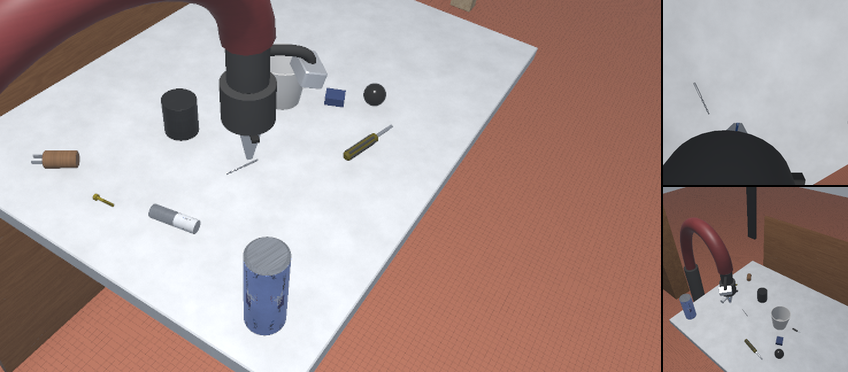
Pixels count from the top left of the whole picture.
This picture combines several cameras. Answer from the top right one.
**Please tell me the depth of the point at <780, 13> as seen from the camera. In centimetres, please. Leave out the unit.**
20.0

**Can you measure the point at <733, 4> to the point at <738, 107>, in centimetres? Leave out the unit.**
15.2

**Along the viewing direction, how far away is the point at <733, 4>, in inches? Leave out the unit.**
7.7

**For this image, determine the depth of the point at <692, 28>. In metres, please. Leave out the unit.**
0.199

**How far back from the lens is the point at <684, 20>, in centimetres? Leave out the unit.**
19.7

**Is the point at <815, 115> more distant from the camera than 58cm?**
no

